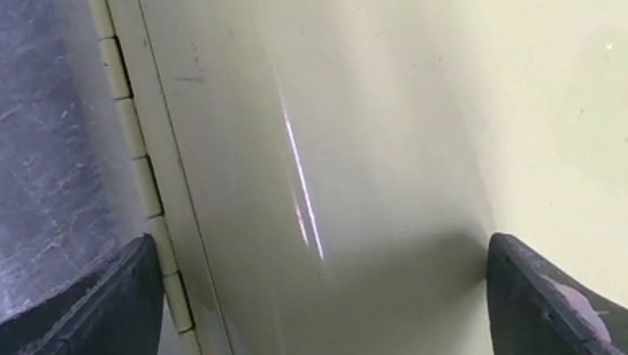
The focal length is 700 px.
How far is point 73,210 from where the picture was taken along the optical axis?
304 millimetres

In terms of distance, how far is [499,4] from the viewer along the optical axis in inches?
6.02

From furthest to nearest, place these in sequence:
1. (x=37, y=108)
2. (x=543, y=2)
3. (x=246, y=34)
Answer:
(x=37, y=108) > (x=543, y=2) > (x=246, y=34)

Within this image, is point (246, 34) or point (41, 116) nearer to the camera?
point (246, 34)

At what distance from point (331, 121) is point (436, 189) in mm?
27

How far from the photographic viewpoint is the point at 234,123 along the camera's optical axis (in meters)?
0.14

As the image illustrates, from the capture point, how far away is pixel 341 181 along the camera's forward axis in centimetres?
13.6

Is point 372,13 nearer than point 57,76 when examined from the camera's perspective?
Yes

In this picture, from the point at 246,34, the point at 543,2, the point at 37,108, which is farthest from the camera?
the point at 37,108

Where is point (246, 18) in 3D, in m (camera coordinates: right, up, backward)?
(-0.013, 0.030, -0.133)

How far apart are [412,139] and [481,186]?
20 mm

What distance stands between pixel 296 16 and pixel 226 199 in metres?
0.04

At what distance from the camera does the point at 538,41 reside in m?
0.16

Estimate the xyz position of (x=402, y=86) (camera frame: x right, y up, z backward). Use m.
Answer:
(0.018, 0.019, -0.142)

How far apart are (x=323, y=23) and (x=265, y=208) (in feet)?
0.12

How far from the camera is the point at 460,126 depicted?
147 mm

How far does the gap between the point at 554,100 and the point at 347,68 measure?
0.05 m

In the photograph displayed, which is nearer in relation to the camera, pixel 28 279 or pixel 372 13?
pixel 372 13

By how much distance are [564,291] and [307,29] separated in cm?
6.7

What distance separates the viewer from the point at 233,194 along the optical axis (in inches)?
5.37

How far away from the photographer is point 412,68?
0.470 feet

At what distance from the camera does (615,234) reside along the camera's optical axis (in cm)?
16.9

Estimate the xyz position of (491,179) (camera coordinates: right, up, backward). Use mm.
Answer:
(38, 0, -150)
